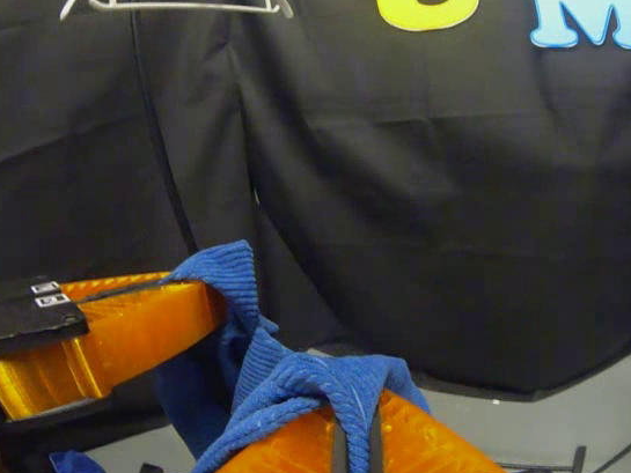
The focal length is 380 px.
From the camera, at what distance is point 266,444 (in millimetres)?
102

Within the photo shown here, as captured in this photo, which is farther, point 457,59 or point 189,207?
point 189,207

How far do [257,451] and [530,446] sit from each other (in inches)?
44.03

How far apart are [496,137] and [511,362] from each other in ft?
2.429

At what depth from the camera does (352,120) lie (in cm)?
87.9

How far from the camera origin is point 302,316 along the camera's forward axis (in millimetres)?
1286

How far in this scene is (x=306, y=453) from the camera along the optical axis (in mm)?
97

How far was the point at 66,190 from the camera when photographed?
0.714 meters

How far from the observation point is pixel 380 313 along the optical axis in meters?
1.037

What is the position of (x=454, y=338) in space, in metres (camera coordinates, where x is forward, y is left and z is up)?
(0.964, -0.383, -0.331)

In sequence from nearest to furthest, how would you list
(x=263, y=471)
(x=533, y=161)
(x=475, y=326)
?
(x=263, y=471), (x=533, y=161), (x=475, y=326)

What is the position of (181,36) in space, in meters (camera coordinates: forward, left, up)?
(0.852, 0.393, 0.619)

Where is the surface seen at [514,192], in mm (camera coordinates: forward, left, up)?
(740, -441, 108)

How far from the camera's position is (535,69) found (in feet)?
2.035

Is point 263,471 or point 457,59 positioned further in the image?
point 457,59

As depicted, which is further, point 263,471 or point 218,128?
point 218,128

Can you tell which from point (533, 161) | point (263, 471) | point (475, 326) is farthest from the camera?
point (475, 326)

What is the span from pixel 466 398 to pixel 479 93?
99.2cm

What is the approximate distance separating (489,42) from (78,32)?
98.2 centimetres

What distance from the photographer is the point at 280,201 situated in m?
1.068

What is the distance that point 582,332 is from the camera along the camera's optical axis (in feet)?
2.721

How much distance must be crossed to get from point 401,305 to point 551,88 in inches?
28.97

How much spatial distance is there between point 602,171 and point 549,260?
27.4 cm
